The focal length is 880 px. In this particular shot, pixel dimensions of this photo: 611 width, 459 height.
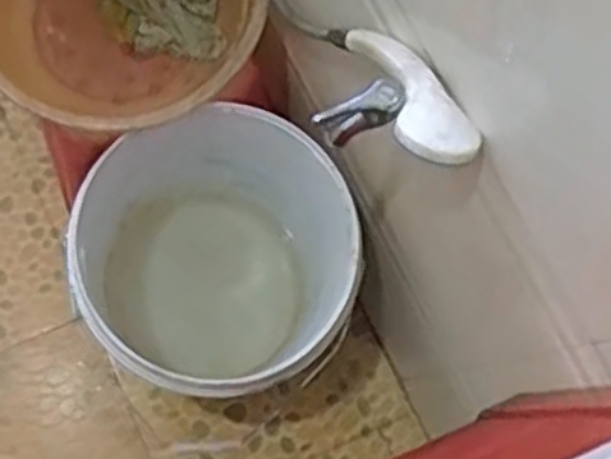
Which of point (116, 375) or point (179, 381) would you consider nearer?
point (179, 381)

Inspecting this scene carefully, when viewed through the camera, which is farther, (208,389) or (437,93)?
(208,389)

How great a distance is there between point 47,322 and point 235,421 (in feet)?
0.970

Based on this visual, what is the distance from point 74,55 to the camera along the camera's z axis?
103.1 centimetres

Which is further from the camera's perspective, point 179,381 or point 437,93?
point 179,381

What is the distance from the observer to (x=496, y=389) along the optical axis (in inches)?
36.44

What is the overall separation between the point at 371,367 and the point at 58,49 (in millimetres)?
604

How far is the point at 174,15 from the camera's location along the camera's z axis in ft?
3.395

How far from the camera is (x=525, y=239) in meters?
0.728

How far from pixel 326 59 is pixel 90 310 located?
39.7cm

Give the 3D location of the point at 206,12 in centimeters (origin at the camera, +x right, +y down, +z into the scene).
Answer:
(-11.7, -25.8, 103.8)

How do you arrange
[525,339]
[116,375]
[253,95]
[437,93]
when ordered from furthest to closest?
[116,375], [253,95], [525,339], [437,93]

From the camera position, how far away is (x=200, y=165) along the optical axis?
3.543ft

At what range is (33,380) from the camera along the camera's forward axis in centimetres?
119.3

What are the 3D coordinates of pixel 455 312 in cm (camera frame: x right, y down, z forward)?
(15.3, 8.6, 96.4)

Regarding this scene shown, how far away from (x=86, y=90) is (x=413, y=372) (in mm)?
567

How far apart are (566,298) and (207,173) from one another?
20.11 inches

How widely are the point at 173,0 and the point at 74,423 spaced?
591 millimetres

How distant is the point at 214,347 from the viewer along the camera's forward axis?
126.0 cm

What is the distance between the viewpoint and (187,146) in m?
1.049

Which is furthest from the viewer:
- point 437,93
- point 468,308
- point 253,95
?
point 253,95

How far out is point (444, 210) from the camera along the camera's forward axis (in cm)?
84.4

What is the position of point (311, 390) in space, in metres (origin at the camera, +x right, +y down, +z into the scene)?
(0.005, 0.223, 1.254)
